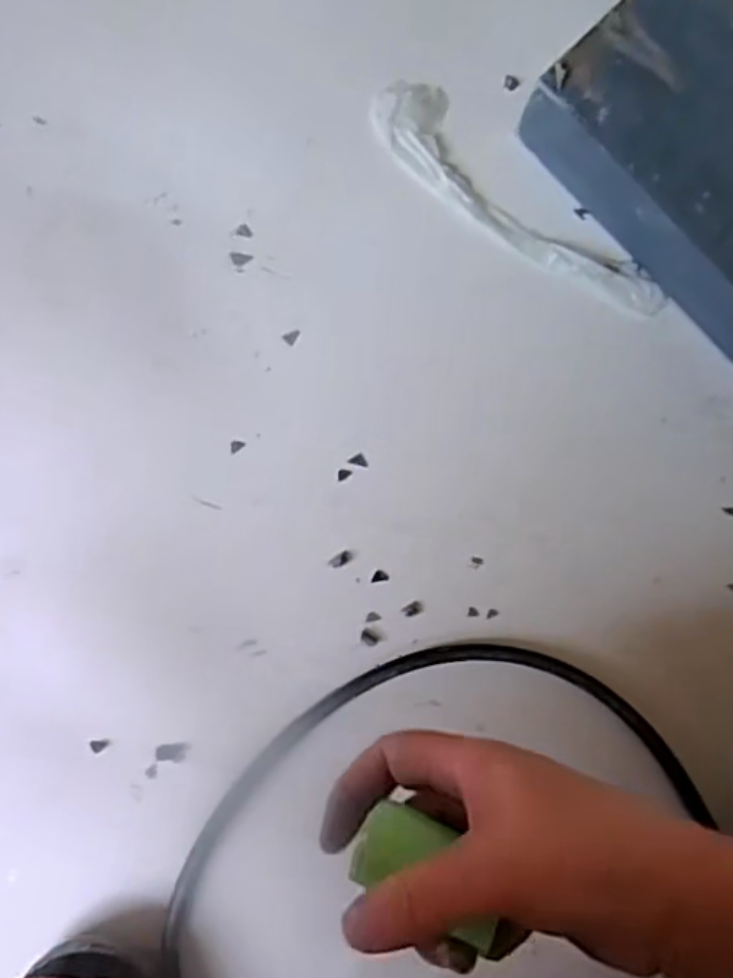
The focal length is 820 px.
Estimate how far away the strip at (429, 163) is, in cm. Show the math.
Opposite edges: (389, 84), (646, 315)
True size ~ 18.5 cm
Apparent size = sqrt((646 - 389)**2 + (315 - 84)**2) = 346 px
Depth = focal length * true size / apparent size = 820 * 18.5 / 346 = 43.8 cm
